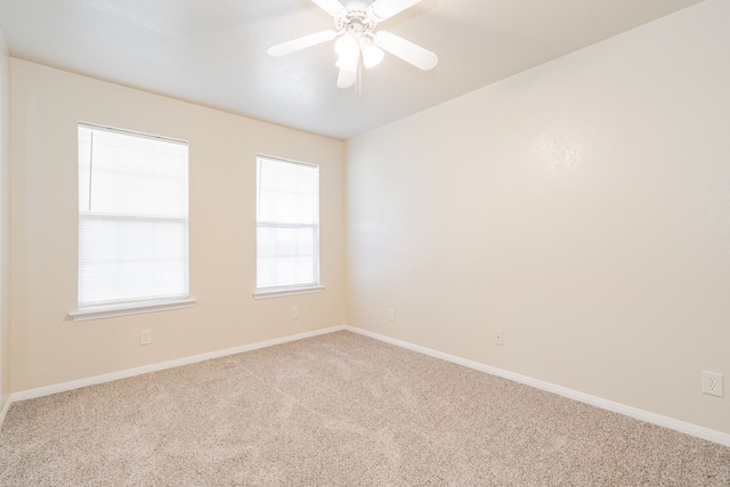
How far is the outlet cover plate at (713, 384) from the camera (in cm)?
185.1
